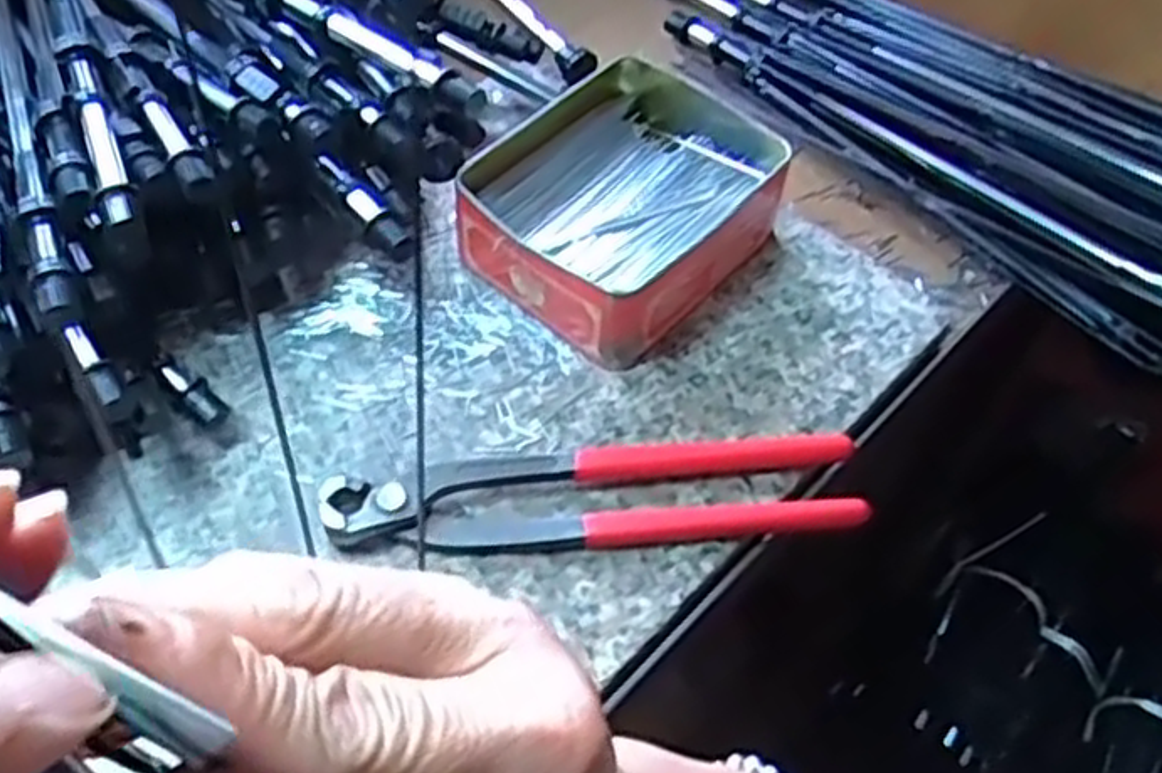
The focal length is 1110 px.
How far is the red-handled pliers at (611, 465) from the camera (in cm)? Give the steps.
Edges: (325, 532), (861, 500)
Physical size across the line of sight ≈ 19.8 cm
Size in pixels = √((861 − 325)² + (532 − 500)²) = 537 px
Depth = focal length × physical size ÷ size in pixels = 1110 × 19.8 ÷ 537 = 40.9 cm
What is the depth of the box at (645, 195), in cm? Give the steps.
Edges: (511, 299), (724, 101)
Physical size across the line of sight ≈ 12.6 cm
Size in pixels = √((724 − 511)² + (299 − 101)²) = 291 px
Depth = focal length × physical size ÷ size in pixels = 1110 × 12.6 ÷ 291 = 48.1 cm
